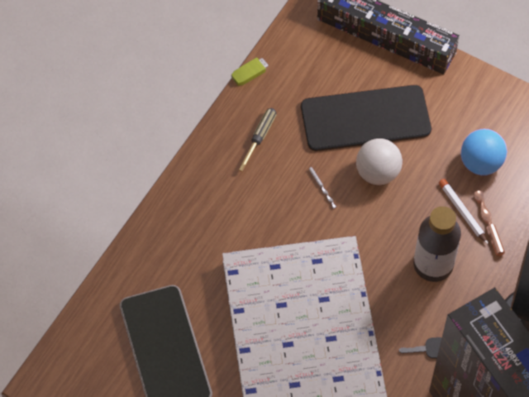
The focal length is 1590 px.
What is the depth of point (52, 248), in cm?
282.8
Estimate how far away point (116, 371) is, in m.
1.859
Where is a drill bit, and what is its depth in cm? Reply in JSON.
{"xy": [490, 226], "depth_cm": 193.7}
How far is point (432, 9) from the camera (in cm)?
307.5
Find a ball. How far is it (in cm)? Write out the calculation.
Pixel: (483, 151)
Endpoints: (467, 135), (499, 168)
Apparent span = sqrt((499 - 467)**2 + (168 - 135)**2) = 46 px
Physical span ~ 5.6 cm
Distance from the camera = focal length * physical span / apparent span = 1590 * 5.6 / 46 = 193.6 cm
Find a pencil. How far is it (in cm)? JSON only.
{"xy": [462, 209], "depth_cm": 195.1}
